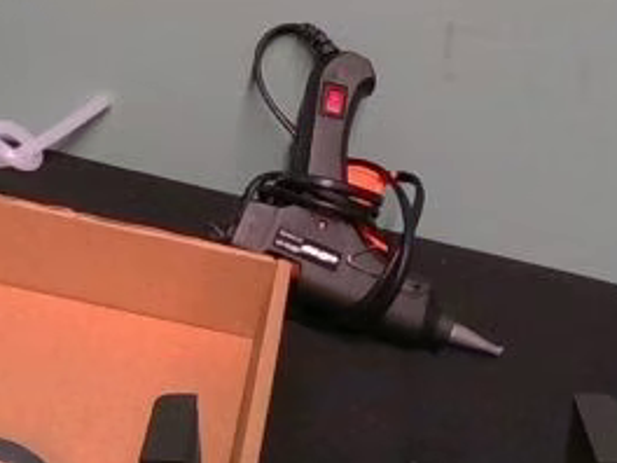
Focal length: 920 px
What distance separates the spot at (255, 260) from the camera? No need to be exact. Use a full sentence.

From where the picture was taken, the spot at (255, 260) is about 0.36 metres away.

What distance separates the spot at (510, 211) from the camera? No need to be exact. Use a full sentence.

From where the picture was taken, the spot at (510, 211) is about 0.44 metres away.

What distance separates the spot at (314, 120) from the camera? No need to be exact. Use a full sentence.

From where the picture was taken, the spot at (314, 120) is about 0.38 metres away.

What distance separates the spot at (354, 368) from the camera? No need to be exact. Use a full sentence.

From where the picture was taken, the spot at (354, 368) is about 0.37 metres away.

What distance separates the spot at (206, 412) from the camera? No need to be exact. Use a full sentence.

From where the picture was taken, the spot at (206, 412) is about 0.34 metres away.

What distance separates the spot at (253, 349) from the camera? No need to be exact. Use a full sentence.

From where the picture was taken, the spot at (253, 349) is about 0.35 metres away.

